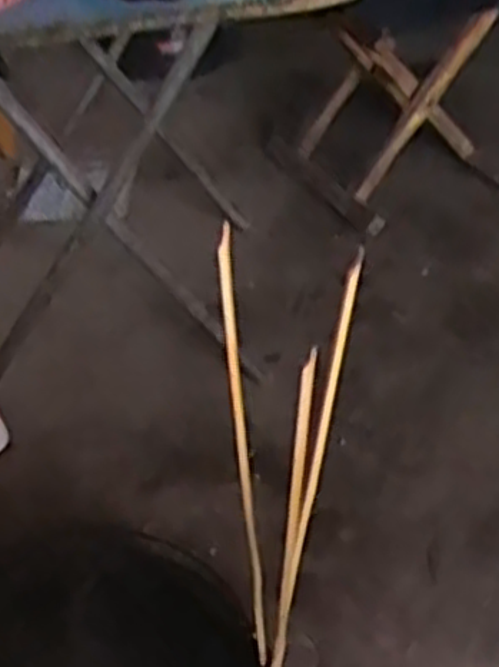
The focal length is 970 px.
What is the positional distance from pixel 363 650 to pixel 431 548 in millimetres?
157

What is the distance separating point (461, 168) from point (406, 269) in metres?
0.288

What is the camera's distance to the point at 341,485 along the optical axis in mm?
1023

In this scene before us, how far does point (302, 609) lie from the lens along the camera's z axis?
2.852ft

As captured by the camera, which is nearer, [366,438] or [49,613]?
[49,613]

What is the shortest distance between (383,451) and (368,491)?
0.062m

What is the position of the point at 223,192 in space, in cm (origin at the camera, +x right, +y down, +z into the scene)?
(-3.8, -19.9, 146.0)

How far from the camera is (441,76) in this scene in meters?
1.429

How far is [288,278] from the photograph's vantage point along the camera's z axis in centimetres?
134.9

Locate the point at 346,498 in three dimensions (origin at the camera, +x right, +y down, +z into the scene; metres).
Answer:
(0.103, 0.174, 1.011)

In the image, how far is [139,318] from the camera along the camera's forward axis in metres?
1.219

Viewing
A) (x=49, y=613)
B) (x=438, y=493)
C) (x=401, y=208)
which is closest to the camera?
(x=49, y=613)

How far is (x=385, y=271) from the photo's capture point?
1.373 metres

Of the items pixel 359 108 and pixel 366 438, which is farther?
pixel 359 108

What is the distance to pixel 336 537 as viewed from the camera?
963 millimetres

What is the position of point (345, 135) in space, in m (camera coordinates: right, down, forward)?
(0.148, -0.300, 1.580)

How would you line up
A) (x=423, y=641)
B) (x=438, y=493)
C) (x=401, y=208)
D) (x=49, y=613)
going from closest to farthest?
1. (x=49, y=613)
2. (x=423, y=641)
3. (x=438, y=493)
4. (x=401, y=208)

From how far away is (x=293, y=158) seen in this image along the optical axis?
1.557m

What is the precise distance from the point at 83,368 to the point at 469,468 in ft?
1.508

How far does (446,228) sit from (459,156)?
5.07 inches

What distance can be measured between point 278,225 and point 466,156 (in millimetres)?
347

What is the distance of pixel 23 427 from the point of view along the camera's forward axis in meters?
1.115

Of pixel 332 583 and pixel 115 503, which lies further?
pixel 115 503
